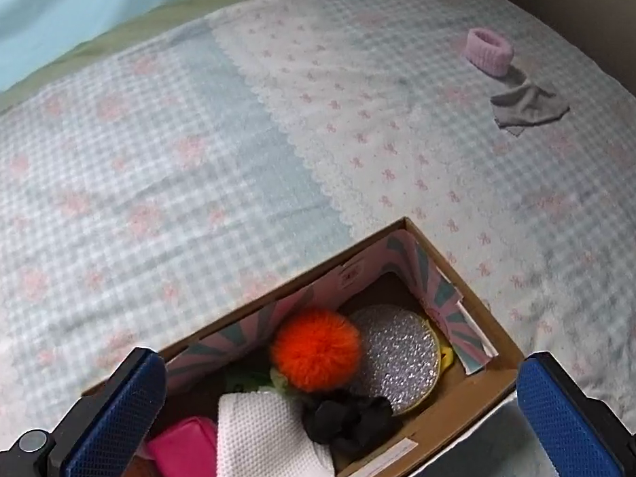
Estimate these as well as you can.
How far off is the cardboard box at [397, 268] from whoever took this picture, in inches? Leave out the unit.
16.0

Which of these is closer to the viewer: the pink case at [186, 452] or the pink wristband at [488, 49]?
pink case

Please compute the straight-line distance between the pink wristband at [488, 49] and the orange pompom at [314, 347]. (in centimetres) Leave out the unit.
47.2

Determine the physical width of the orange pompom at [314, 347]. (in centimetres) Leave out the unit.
7.1

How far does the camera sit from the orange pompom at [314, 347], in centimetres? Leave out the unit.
32.1

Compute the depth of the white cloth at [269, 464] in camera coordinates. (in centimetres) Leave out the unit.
29.9

